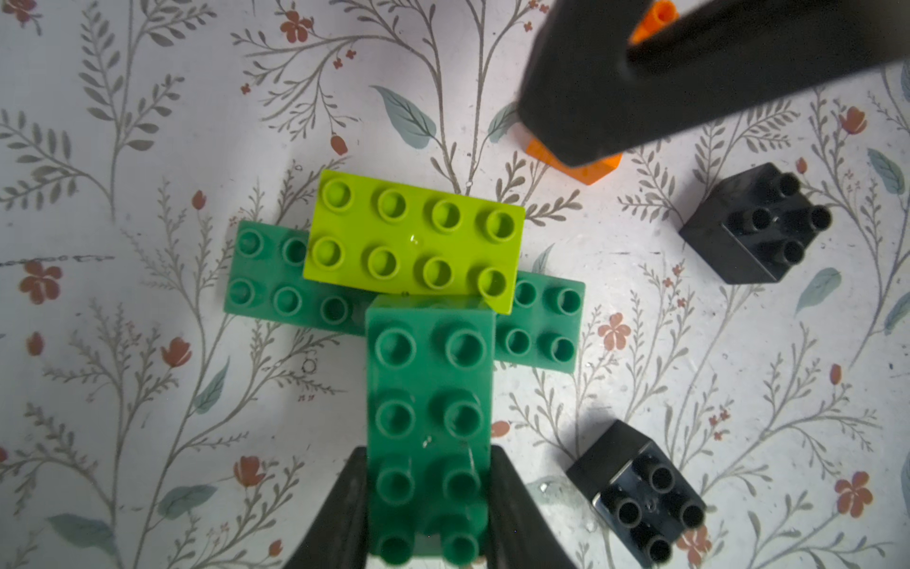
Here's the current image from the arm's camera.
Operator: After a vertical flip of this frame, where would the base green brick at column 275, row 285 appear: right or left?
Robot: left
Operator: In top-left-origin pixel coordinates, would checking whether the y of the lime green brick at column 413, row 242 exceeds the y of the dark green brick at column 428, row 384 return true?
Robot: no
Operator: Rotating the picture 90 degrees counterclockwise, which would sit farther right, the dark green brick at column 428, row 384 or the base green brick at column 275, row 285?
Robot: the dark green brick
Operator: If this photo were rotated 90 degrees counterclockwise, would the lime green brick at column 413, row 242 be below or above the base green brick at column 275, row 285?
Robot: above
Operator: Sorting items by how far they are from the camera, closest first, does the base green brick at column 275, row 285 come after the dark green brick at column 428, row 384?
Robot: yes
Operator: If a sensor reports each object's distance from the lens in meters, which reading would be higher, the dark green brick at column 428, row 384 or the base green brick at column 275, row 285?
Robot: the base green brick
